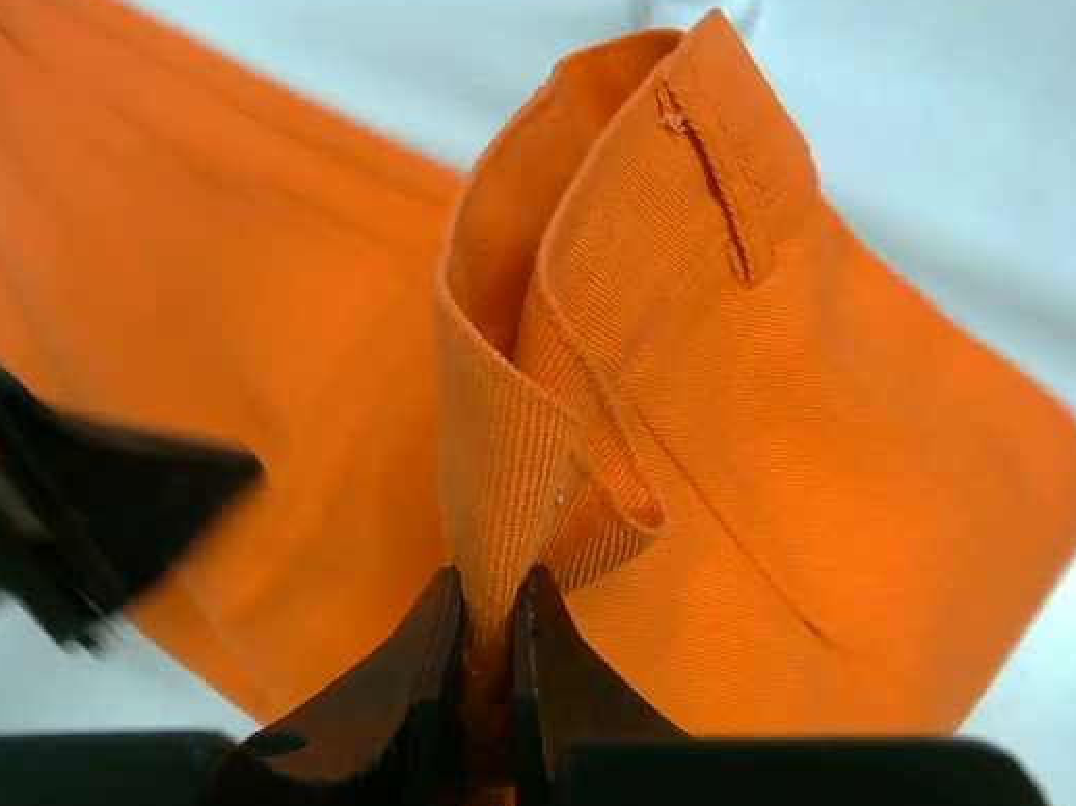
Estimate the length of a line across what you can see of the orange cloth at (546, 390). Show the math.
Actual size ≈ 50.4 cm
Edges: (1, 358), (1073, 421)
Size in pixels = sqrt((1073 - 1)^2 + (421 - 358)^2) = 1074 px
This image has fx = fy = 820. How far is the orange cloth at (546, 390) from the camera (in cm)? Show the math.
Distance = focal length * actual size / size in pixels = 820 * 50.4 / 1074 = 38.5 cm
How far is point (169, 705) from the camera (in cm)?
38.6
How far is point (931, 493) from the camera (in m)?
0.315
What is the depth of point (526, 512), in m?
0.128
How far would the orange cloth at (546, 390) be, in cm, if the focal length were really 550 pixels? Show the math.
Distance = focal length * actual size / size in pixels = 550 * 50.4 / 1074 = 25.8 cm
